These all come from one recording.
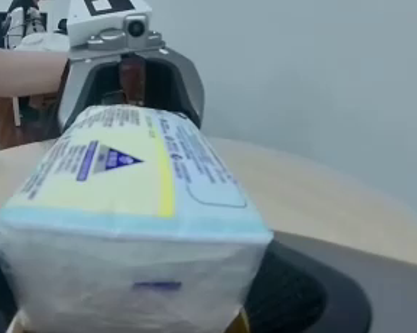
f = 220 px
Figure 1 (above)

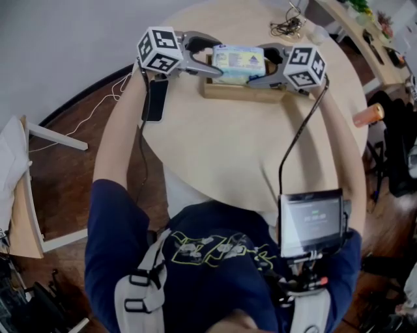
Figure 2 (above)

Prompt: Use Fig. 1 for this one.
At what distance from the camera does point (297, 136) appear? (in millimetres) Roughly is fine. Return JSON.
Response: {"answer_mm": 1043}

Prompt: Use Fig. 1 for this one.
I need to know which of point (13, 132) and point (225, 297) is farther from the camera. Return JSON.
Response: {"answer": "point (13, 132)"}

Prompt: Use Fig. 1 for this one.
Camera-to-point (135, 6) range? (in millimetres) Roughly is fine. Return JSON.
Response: {"answer_mm": 178}

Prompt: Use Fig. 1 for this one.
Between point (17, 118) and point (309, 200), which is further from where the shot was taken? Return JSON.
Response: {"answer": "point (17, 118)"}

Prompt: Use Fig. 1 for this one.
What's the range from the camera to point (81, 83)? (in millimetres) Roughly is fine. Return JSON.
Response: {"answer_mm": 158}

